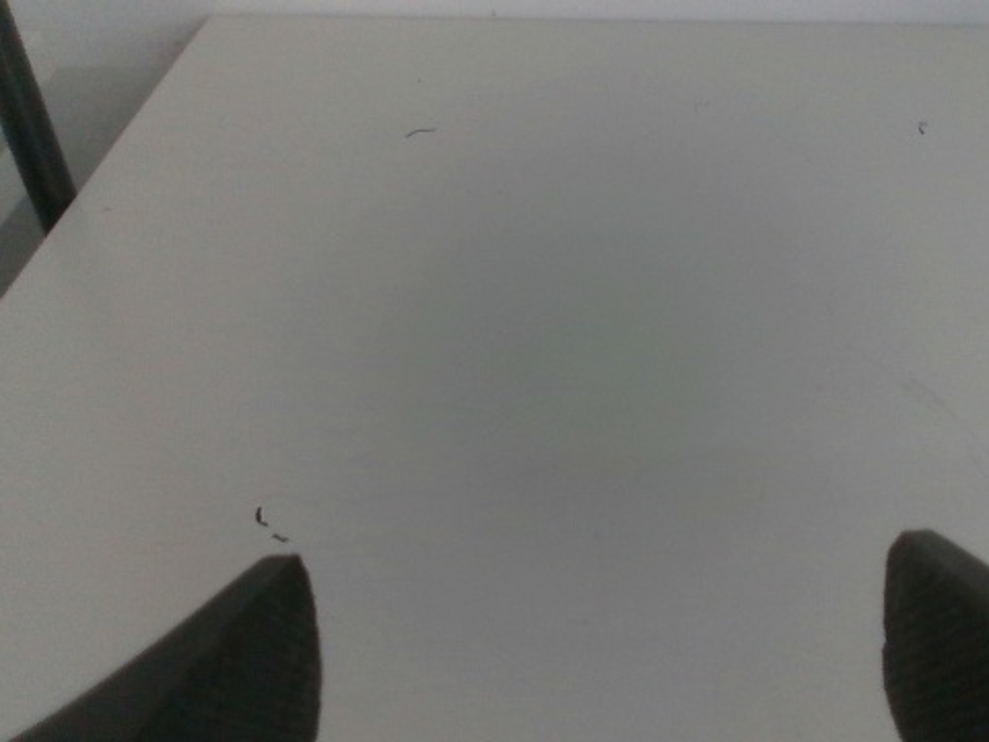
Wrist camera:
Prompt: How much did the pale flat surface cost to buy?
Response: Can't tell from the photo

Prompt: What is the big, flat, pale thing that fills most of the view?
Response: A tabletop

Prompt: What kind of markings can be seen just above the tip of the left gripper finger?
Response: Small, dark, short squiggles

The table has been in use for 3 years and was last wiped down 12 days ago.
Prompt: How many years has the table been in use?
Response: 3 years

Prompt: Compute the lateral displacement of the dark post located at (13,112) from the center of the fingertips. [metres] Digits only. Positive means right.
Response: -0.231

